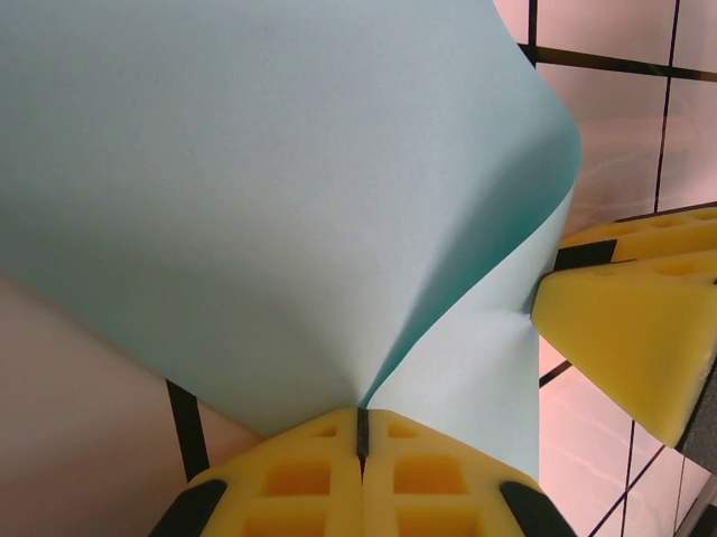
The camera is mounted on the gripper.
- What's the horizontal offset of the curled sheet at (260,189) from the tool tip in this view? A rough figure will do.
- Left by 0.02 meters.
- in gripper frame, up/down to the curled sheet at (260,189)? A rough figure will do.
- Up by 0.05 meters.
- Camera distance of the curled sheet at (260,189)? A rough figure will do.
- Roughly 0.07 meters.
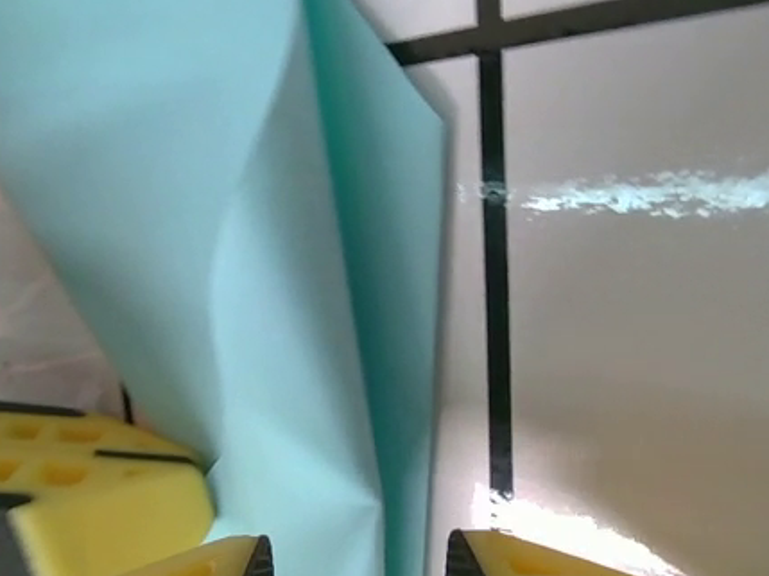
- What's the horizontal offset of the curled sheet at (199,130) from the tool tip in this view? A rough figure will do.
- Left by 0.03 meters.
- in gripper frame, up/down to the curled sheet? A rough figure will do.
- Up by 0.04 meters.
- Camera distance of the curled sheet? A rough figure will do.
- Roughly 0.14 meters.
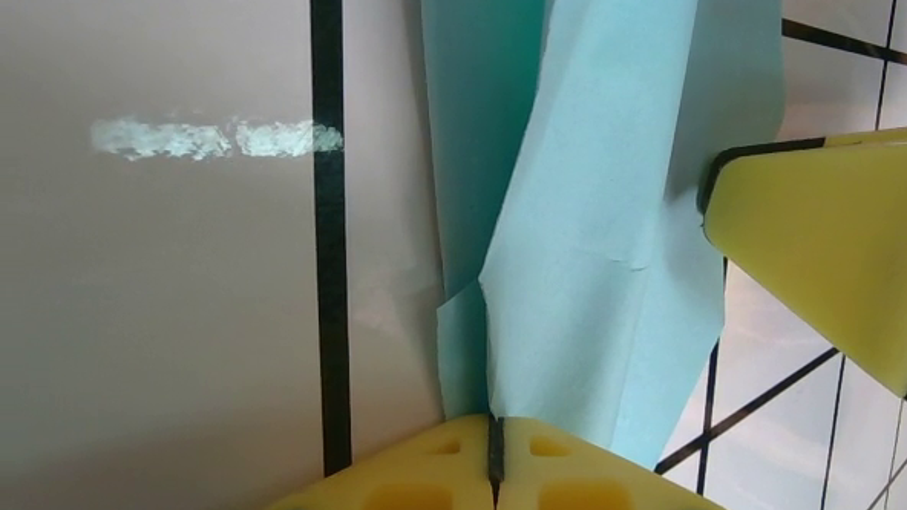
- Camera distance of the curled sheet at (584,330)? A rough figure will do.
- Roughly 0.09 meters.
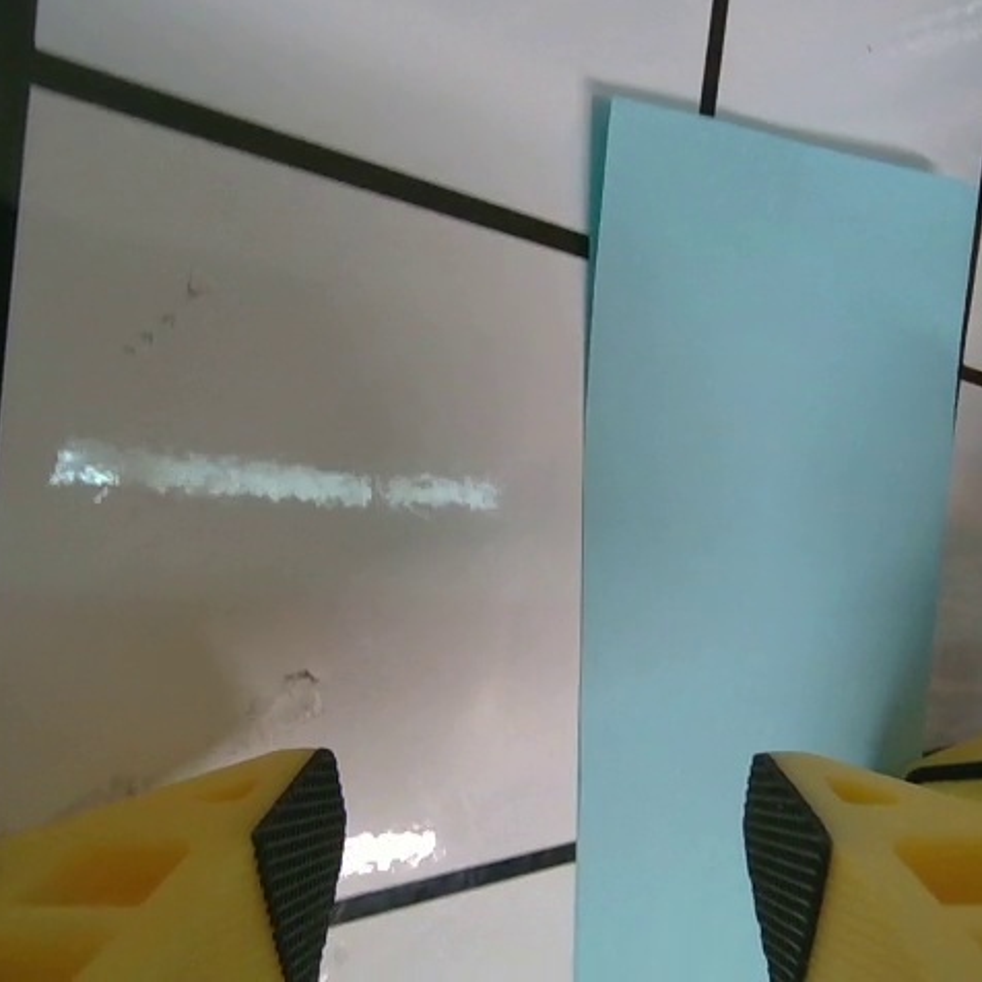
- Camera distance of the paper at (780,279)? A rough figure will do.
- Roughly 0.16 meters.
